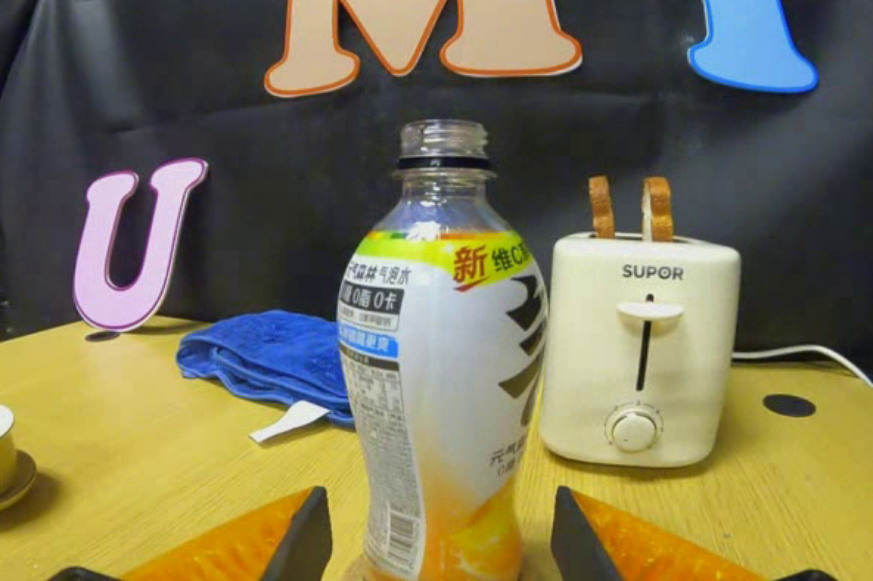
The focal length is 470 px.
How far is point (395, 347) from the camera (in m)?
0.105
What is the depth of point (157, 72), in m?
0.484
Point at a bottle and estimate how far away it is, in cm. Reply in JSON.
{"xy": [441, 288], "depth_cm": 10.1}
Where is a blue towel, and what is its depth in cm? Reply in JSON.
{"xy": [264, 350], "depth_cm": 40.7}
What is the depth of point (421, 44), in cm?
39.1
